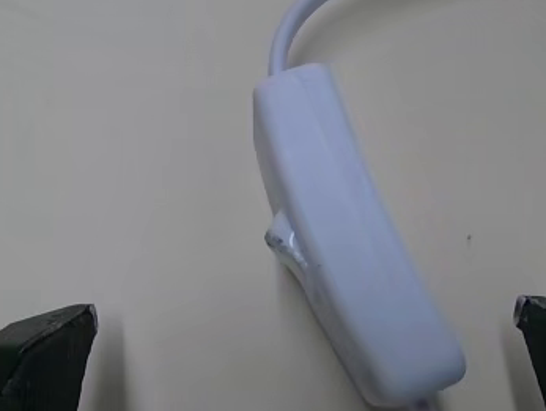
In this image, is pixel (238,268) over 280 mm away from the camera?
no

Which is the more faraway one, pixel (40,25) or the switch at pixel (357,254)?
pixel (40,25)

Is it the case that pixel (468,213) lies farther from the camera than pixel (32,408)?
yes

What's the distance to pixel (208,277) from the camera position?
about 117 mm

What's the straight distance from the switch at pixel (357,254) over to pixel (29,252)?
about 66 mm

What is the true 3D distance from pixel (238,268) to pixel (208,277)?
about 6 mm

